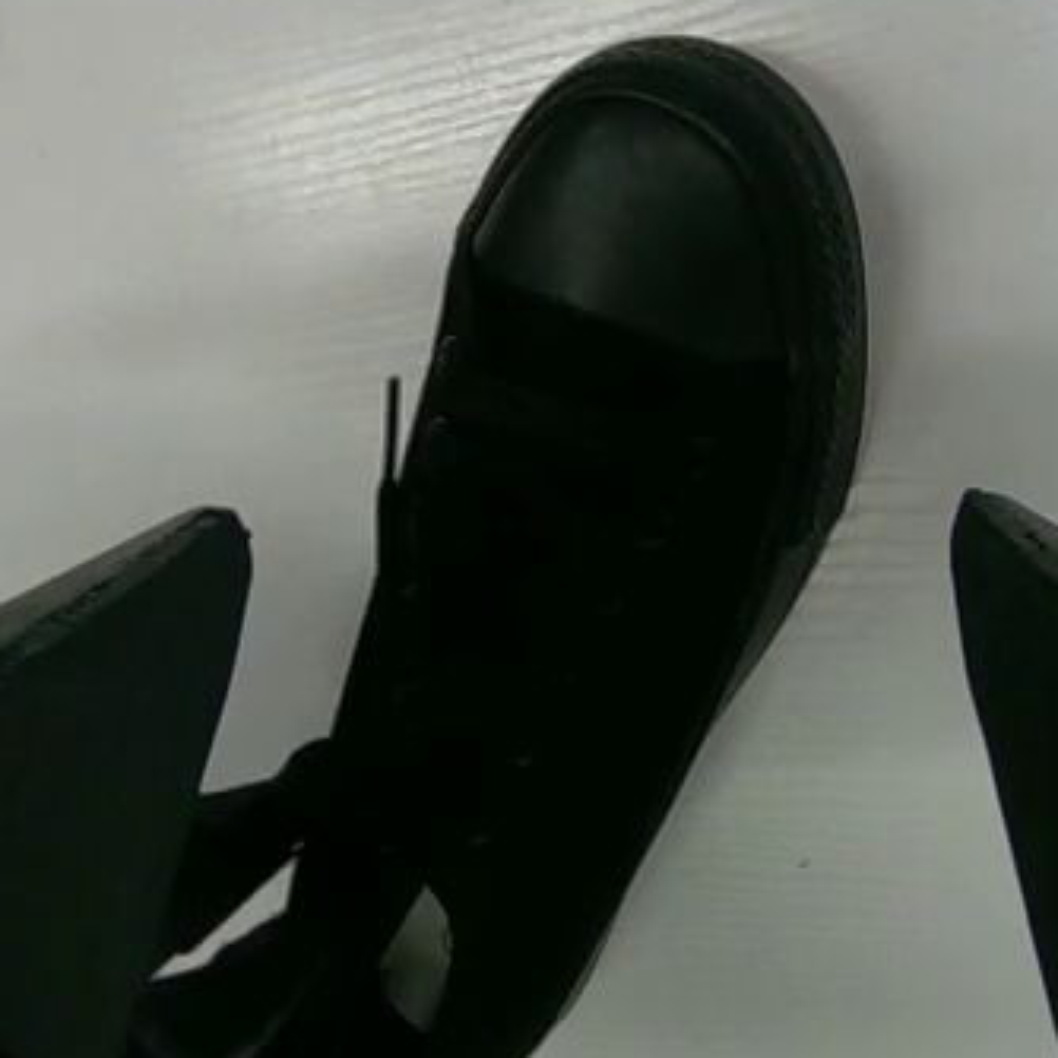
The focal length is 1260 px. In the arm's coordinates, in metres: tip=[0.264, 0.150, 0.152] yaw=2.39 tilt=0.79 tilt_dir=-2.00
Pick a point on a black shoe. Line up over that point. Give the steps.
Black shoe: at (609, 511)
Spot straight below the gripper: (754, 412)
Gap right in the image ≈ -0.028 m
Gap up in the image ≈ -0.020 m
Image right, in the arm's axes = (cos(yaw), sin(yaw)) = (cos(2.39), sin(2.39)) = (-0.731, 0.683)
Image up, in the arm's axes = (-sin(yaw), cos(yaw)) = (-0.683, -0.731)
Move = gap right × image right + gap up × image up = -0.028 × (-0.731, 0.683) + (-0.020) × (-0.683, -0.731) = (0.034, -0.005) m
Goal = tip + move = (0.264, 0.150) + (0.034, -0.005) = (0.298, 0.145) m
Distance to move = √(0.034² + (-0.005)²) = 0.034 m
Lined up to begin with (within 0.02 m)? 0.034 ≥ 0.02, so no
